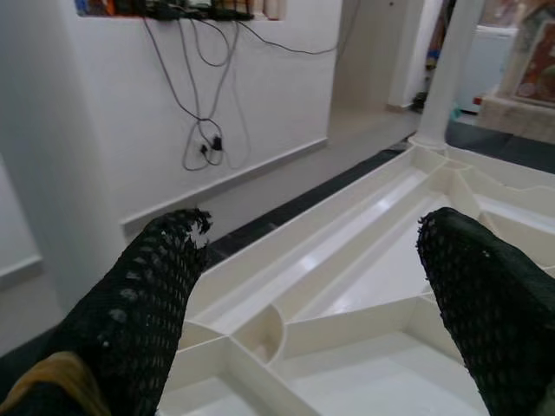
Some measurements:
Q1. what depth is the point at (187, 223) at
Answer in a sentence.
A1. It's 3.6 in away.

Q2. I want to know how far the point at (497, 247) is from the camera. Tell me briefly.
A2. Roughly 2.9 in from the viewpoint.

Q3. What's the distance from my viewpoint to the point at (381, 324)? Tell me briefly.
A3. Roughly 8.9 in from the viewpoint.

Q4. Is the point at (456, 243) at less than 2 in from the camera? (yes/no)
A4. No.

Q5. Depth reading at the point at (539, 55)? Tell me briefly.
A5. Looks like 36.5 in.

